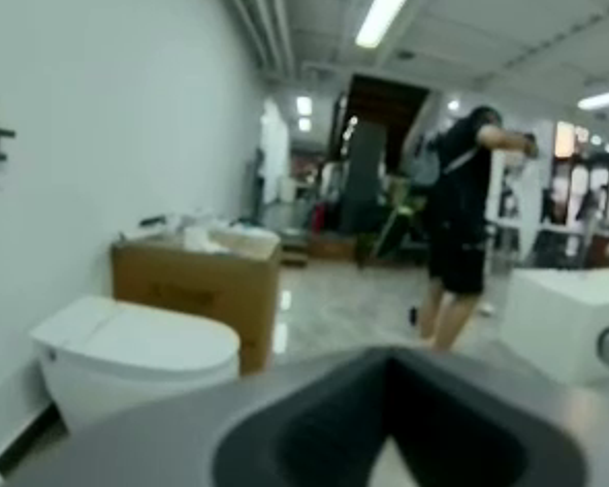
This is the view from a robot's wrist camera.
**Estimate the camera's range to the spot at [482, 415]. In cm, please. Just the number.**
6

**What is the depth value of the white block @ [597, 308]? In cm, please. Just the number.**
131

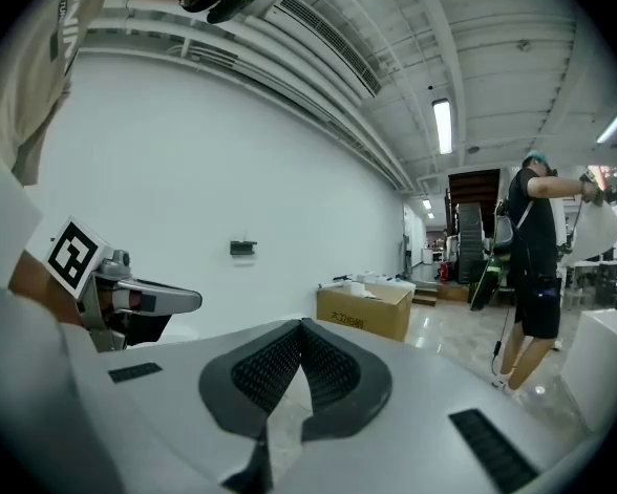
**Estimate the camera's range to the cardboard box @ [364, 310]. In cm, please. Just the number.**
126

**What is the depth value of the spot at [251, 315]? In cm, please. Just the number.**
115

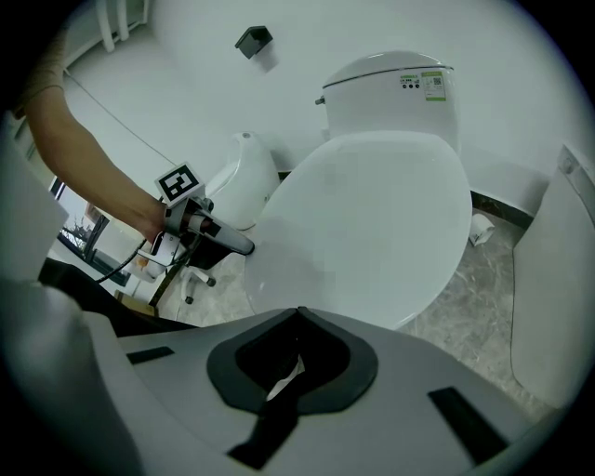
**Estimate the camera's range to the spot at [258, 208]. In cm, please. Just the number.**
106

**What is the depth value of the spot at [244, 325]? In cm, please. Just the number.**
7

